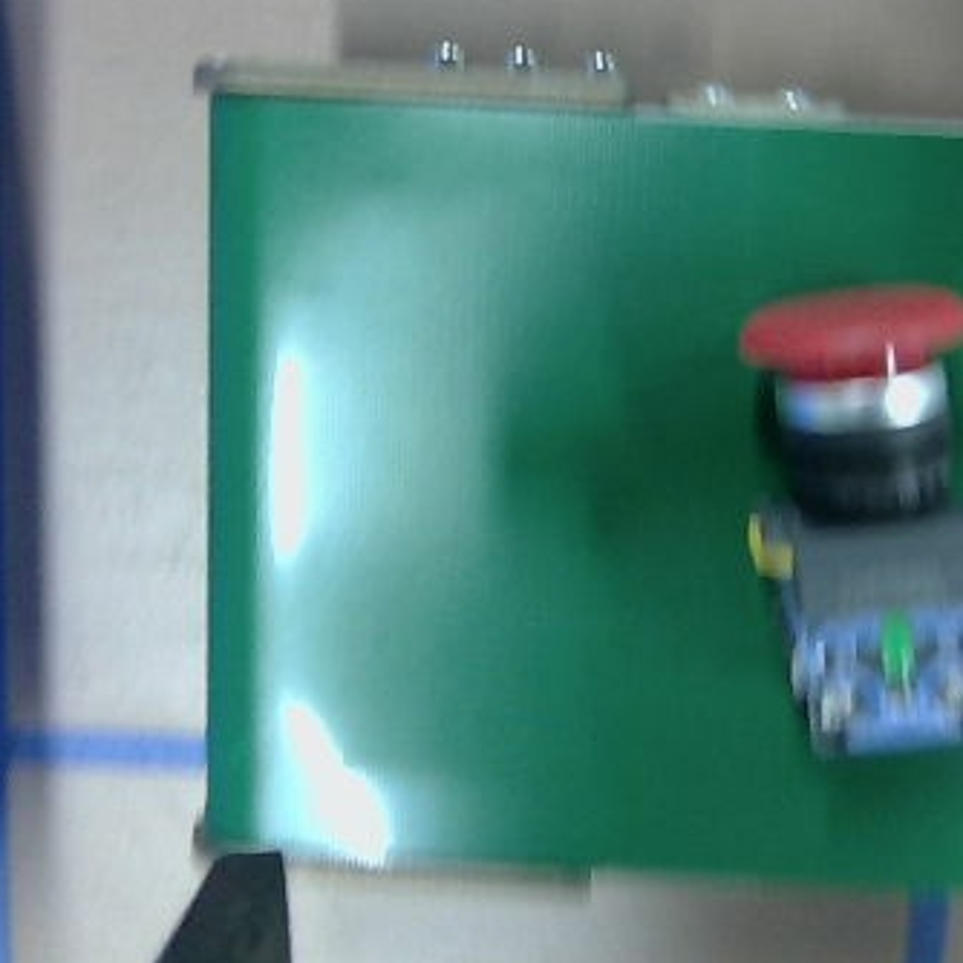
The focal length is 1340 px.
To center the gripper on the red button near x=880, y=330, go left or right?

Right

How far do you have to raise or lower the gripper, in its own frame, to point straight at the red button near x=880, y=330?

Up: 6.1 cm

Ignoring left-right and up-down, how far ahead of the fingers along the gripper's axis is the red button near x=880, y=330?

Roughly 8.8 cm

